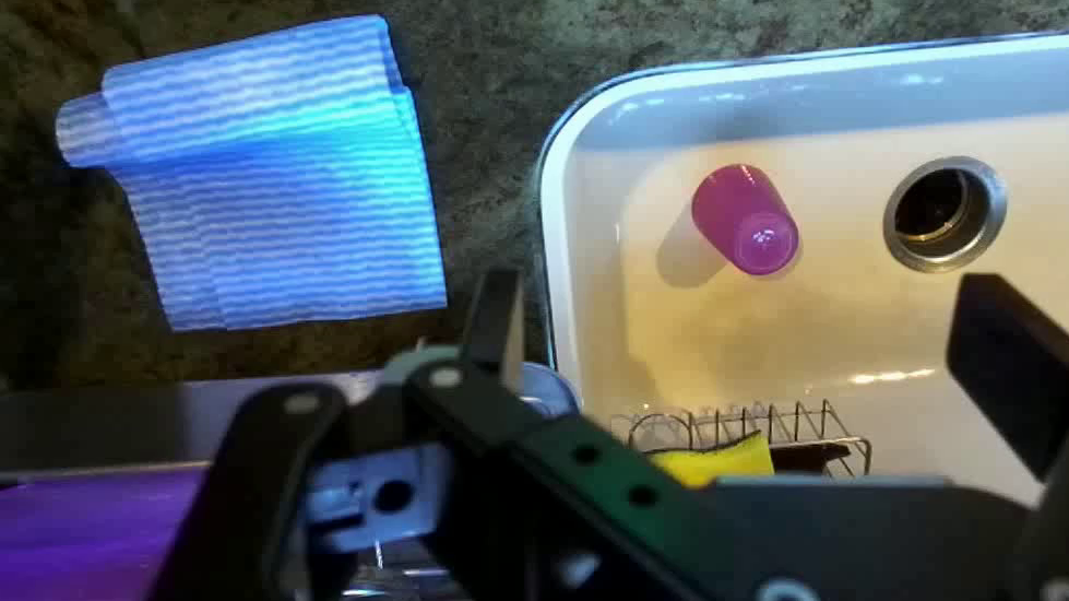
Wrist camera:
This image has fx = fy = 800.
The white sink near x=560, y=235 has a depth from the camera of 46.4 cm.
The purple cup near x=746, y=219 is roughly 6.7 cm across.
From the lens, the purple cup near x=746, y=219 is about 61.2 cm away.
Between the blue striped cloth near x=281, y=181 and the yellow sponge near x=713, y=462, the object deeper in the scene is the yellow sponge.
